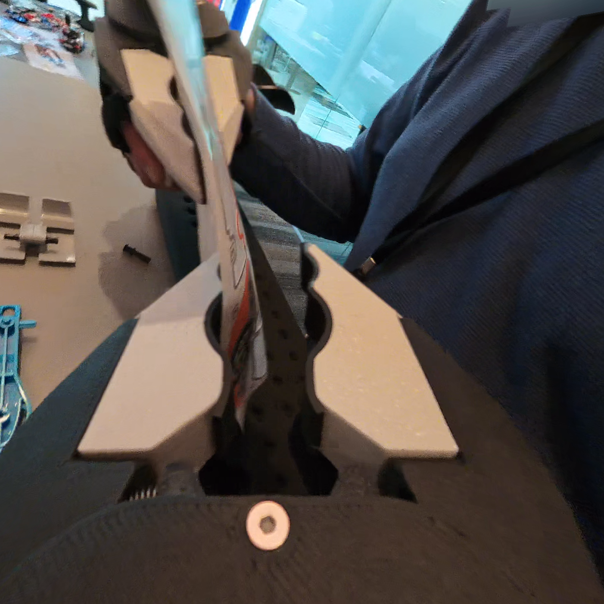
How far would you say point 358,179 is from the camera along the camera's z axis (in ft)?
1.301

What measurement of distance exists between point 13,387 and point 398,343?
204 millimetres

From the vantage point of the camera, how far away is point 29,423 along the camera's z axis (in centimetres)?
6.4

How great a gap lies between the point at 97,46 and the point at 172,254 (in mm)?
160

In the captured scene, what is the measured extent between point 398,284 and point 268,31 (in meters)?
4.204

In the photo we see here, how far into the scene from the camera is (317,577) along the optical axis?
0.047 m

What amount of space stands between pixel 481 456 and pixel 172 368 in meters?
0.063

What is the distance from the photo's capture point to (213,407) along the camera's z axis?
0.230ft

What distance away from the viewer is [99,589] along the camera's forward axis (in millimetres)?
43

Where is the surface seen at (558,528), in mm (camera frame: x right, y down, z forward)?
(38, 34, 58)

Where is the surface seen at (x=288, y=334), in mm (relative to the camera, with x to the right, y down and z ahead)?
(-14, 26, 292)

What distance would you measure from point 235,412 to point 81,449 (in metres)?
0.033

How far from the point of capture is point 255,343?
135mm

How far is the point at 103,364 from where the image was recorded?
0.077 m

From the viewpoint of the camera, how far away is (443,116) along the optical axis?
0.278 m

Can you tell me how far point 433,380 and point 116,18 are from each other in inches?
9.60

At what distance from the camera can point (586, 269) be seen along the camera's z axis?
0.631 ft

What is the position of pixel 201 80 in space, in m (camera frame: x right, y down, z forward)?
(-0.028, -0.060, 0.089)
